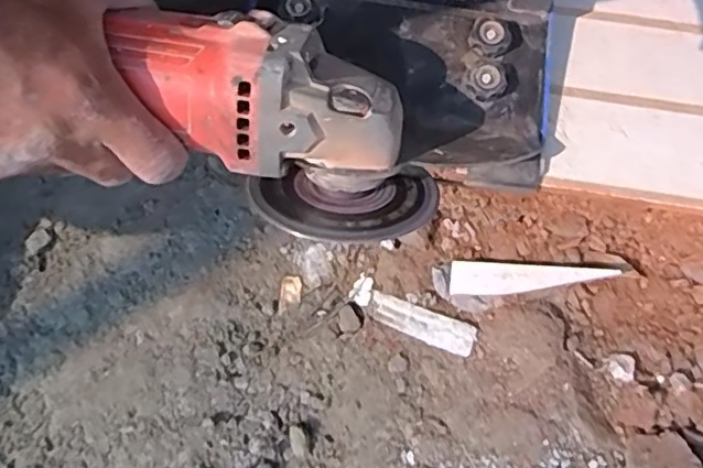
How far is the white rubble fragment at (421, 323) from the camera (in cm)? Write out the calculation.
Edge pixels: (367, 305), (475, 344)
Real size ≈ 7.7 cm
Size in pixels = √((475 - 367)² + (344 - 305)²) = 115 px
Focal length ≈ 640 px
Distance = focal length × real size / size in pixels = 640 × 7.7 / 115 = 42.9 cm
